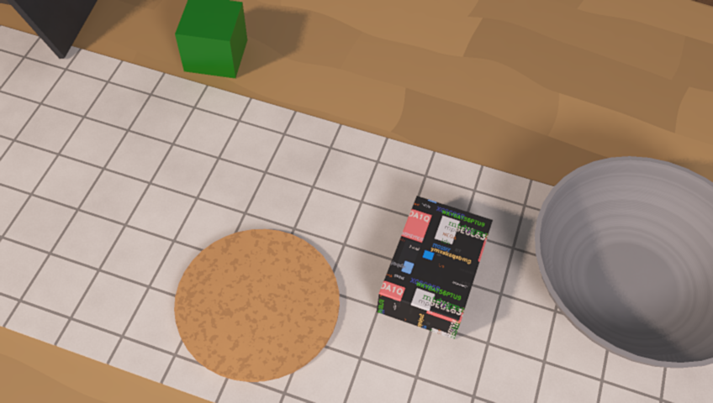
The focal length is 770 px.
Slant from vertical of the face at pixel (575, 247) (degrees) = 57°
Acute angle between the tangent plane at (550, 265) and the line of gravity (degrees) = 38°
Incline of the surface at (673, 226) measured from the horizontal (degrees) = 42°
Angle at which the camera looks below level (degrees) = 58°
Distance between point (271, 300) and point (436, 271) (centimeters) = 10.4 cm
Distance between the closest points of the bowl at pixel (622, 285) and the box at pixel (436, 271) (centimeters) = 2.8 cm
